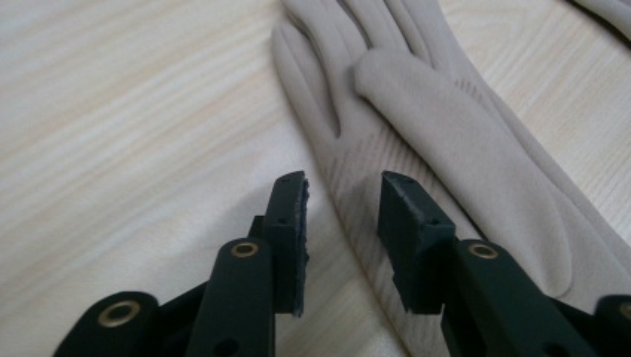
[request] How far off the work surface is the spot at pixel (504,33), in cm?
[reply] ~0.0 centimetres
